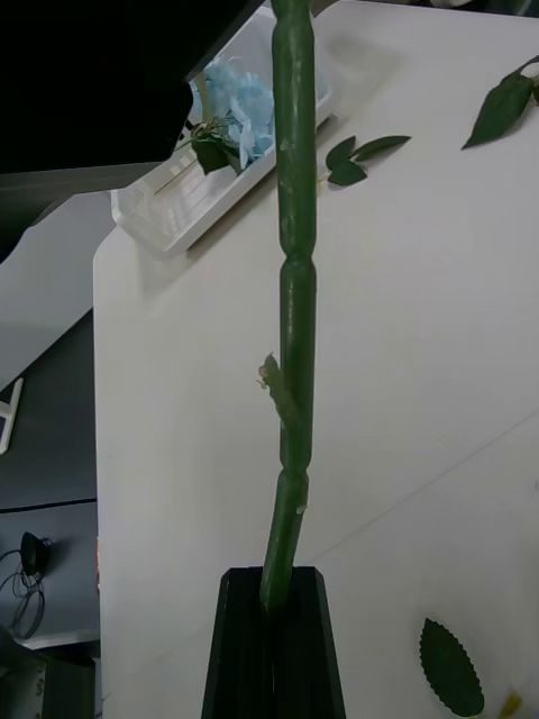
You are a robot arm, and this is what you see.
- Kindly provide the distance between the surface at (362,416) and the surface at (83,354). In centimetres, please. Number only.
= 267.7
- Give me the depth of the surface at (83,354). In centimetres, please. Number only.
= 275.5
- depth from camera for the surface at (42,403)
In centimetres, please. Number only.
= 277.8
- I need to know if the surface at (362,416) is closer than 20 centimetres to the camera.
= no
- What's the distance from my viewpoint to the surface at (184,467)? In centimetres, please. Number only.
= 47.3
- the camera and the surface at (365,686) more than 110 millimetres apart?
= yes
